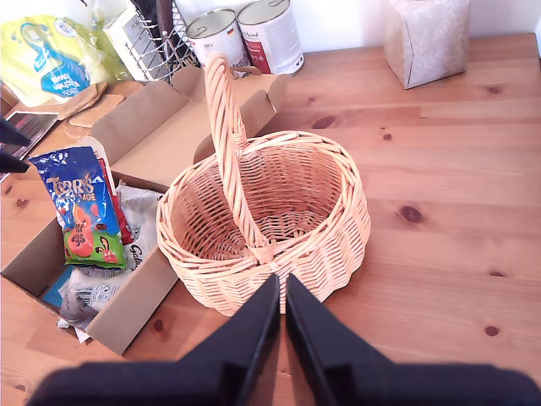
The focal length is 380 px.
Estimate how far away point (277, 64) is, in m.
0.72
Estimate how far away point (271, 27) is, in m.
0.67
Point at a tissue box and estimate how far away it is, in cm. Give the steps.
Pixel: (423, 38)
Opposite edges: (383, 44), (468, 44)
Size in pixels = 468 - 383 = 85 px
Real size ≈ 13.4 cm
Distance from the camera = focal length × real size / size in pixels = 380 × 13.4 / 85 = 59.9 cm
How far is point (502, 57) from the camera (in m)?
0.60
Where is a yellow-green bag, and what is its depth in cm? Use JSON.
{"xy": [51, 59], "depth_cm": 82.6}
